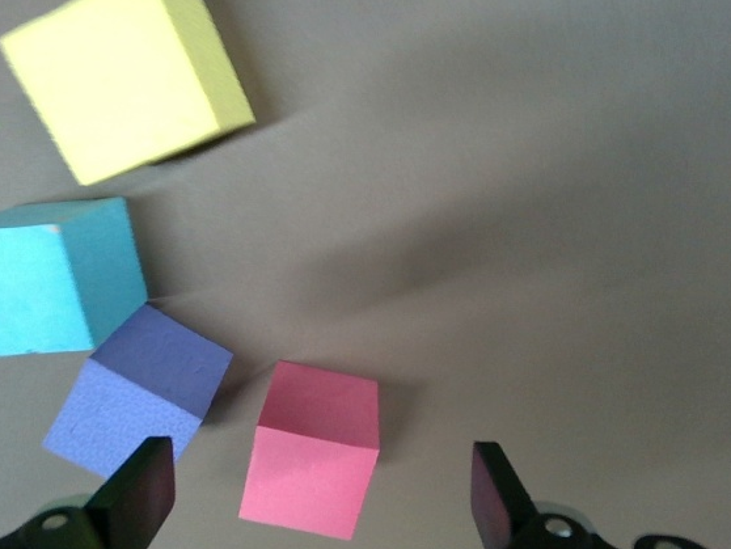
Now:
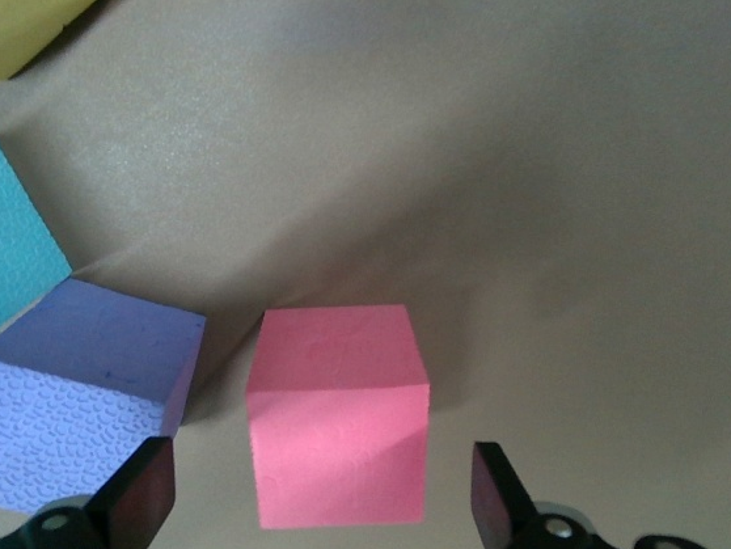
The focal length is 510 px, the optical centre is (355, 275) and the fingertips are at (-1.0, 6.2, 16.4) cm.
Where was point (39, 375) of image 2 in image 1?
[126, 381]
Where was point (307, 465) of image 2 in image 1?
[283, 483]
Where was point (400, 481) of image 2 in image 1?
[343, 508]
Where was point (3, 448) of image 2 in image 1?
[84, 420]
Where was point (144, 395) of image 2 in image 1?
[190, 410]
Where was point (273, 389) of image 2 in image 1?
[273, 427]
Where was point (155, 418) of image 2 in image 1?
[192, 427]
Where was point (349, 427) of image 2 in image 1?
[319, 465]
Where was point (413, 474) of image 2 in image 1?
[353, 506]
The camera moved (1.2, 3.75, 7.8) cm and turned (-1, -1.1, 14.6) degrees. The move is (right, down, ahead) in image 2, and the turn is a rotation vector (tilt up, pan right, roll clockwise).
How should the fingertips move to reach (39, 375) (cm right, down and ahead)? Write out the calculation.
Same point in image 1: (126, 381)
Lens distortion: small
Corrected for the turn = (126, 381) rotated by (1, 1.1, -14.6) degrees = (171, 423)
Parallax in x = 171 - 39 = 132 px
Pixels from centre = 171 - 355 = -184 px
Depth = (focal length · move right - pixels from centre · move ahead) / parallax = (510 · 1.2 - (-184) · 7.8) / 132 = (612 - (-1435.2)) / 132 = 2047.2 / 132 = 15.5 cm
Right of the camera = (x - centre x) · depth / focal length = (39 - 355) · 15.5 / 510 = -9.6 cm
Down from the camera = (y - centre y) · depth / focal length = (375 - 275) · 15.5 / 510 = 3.0 cm
Offset = (right, down, depth) - fingertips = (-9.6, 3.0, 15.5) - (-1.0, 6.2, 16.4) = (-8.6, -3.2, -0.9) cm
Between the fingers? no
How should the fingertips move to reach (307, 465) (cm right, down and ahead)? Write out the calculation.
Same point in image 1: (283, 483)
Lens distortion: small
Corrected for the turn = (283, 483) rotated by (1, 1.1, -14.6) degrees = (346, 483)
Parallax in x = 346 - 307 = 39 px
Pixels from centre = 346 - 355 = -9 px
Depth = (focal length · move right - pixels from centre · move ahead) / parallax = (510 · 1.2 - (-9) · 7.8) / 39 = (612 - (-70.2)) / 39 = 682.2 / 39 = 17.5 cm
Right of the camera = (x - centre x) · depth / focal length = (307 - 355) · 17.5 / 510 = -1.6 cm
Down from the camera = (y - centre y) · depth / focal length = (465 - 275) · 17.5 / 510 = 6.5 cm
Offset = (right, down, depth) - fingertips = (-1.6, 6.5, 17.5) - (-1.0, 6.2, 16.4) = (-0.6, 0.3, 1.1) cm
Between the fingers? maybe
